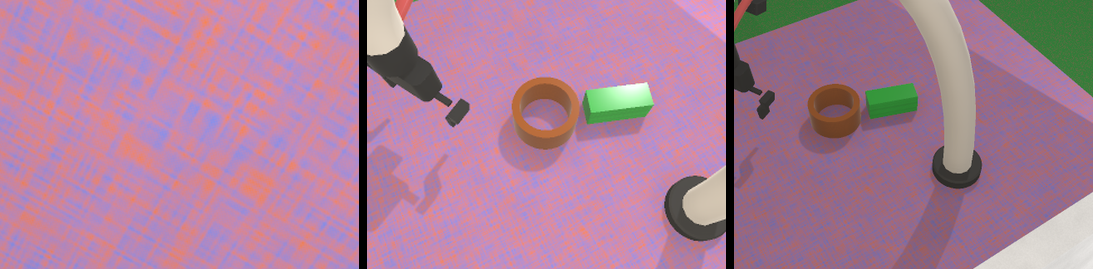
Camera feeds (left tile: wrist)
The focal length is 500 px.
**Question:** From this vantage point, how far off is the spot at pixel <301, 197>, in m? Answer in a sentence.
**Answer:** The camera sees the spot at pixel <301, 197> at a depth of 0.210 m.

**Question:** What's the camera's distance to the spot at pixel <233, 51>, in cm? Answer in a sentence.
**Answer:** The spot at pixel <233, 51> appears at a camera distance of 20.2 cm.

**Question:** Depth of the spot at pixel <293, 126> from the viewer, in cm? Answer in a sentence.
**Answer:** The spot at pixel <293, 126> has a depth from the camera of 20.4 cm.

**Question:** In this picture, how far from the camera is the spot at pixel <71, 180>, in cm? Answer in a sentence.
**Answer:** Measured from the camera, the spot at pixel <71, 180> is 22.6 cm away.

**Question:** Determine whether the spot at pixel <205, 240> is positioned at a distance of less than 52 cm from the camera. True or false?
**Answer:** true

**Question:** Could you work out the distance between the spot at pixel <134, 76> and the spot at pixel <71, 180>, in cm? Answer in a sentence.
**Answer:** As the crow flies, the spot at pixel <134, 76> to the spot at pixel <71, 180> is 5.5 cm.

